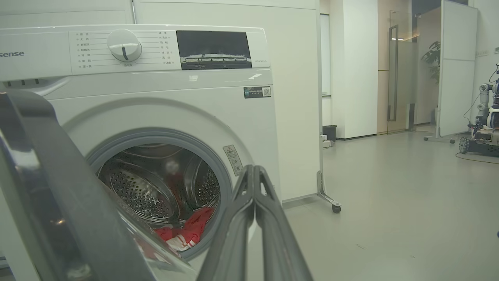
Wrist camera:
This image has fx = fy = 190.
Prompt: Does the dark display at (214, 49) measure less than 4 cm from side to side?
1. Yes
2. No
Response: 2.

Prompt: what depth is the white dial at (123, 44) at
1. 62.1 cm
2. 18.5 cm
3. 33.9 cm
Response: 3.

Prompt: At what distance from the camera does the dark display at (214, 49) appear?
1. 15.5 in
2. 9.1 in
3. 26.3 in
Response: 1.

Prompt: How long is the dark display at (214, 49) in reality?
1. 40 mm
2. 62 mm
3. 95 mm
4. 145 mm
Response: 4.

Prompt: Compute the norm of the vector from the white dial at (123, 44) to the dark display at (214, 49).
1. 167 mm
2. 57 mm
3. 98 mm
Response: 1.

